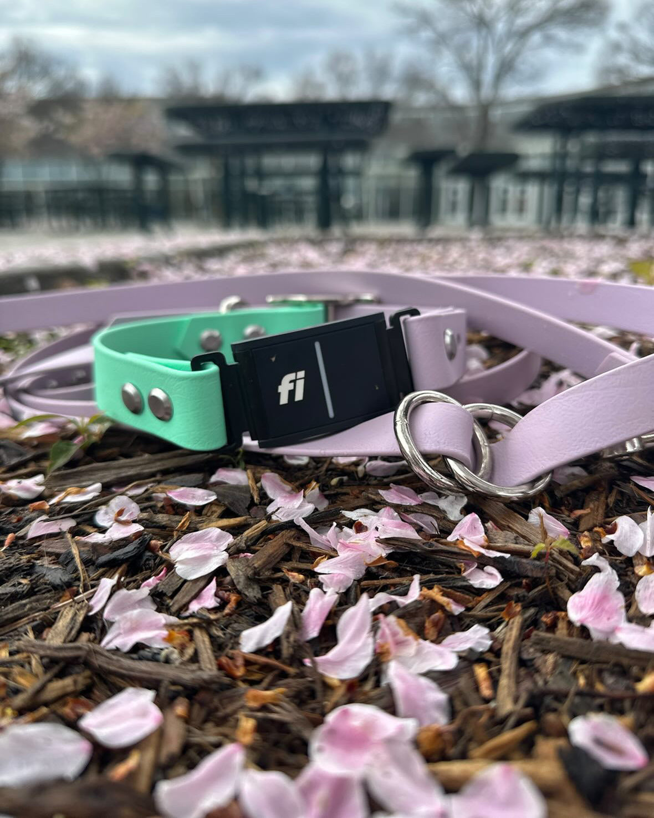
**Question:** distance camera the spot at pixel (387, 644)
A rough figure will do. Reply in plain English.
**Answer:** From the viewpoint of this photo, the spot at pixel (387, 644) is 179 mm away.

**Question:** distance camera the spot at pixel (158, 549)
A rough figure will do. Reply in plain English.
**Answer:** From the viewpoint of this photo, the spot at pixel (158, 549) is 215 mm away.

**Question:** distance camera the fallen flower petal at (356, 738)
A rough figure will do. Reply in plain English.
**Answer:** From the viewpoint of this photo, the fallen flower petal at (356, 738) is 157 mm away.

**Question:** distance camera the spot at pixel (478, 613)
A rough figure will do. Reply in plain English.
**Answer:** From the viewpoint of this photo, the spot at pixel (478, 613) is 189 mm away.

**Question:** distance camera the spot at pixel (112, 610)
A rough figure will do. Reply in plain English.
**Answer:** From the viewpoint of this photo, the spot at pixel (112, 610) is 191 mm away.

